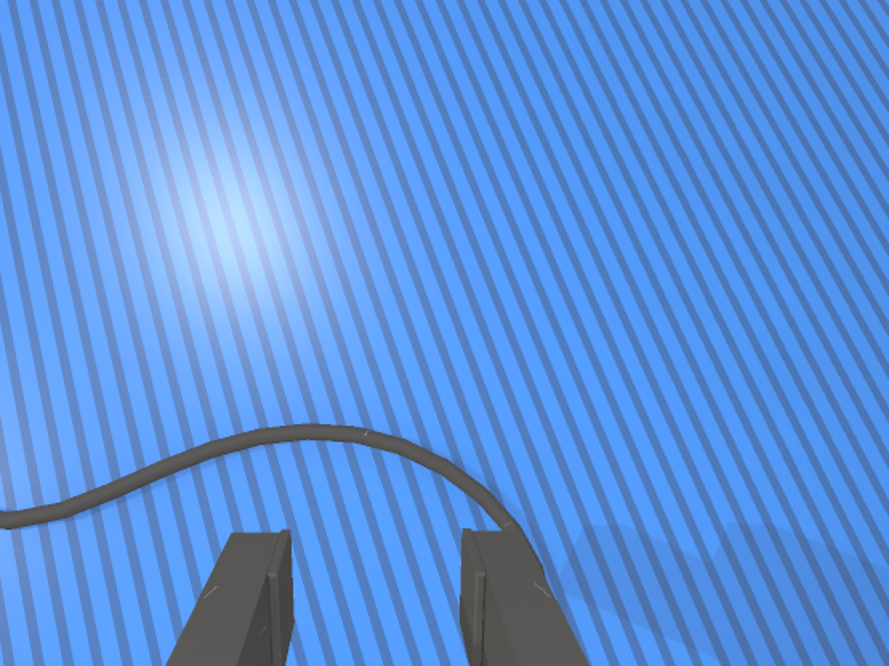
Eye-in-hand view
How far past the fingertips, in the pointing direction, is point (633,0)?
a) 0.26 metres
b) 0.18 metres

b

What vertical offset, in the gripper frame, lies between point (633,0) and the gripper's approach axis?
a) up: 0.18 metres
b) down: 0.18 metres

a

Can you see if point (633,0) is left of the fingertips?
a) No
b) Yes

a

